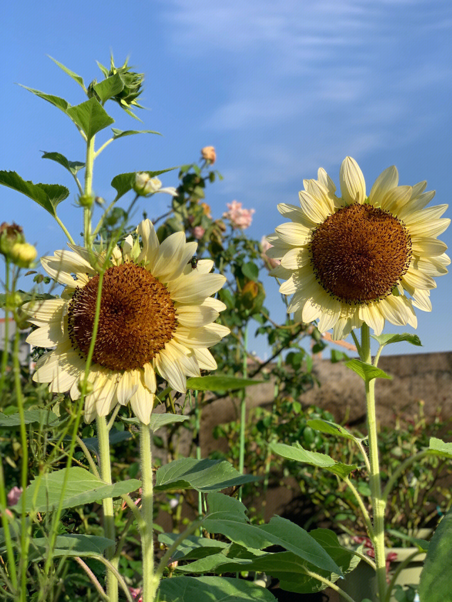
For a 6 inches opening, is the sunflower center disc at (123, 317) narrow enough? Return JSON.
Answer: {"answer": true}
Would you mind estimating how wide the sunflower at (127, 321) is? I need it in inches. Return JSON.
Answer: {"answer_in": 6}
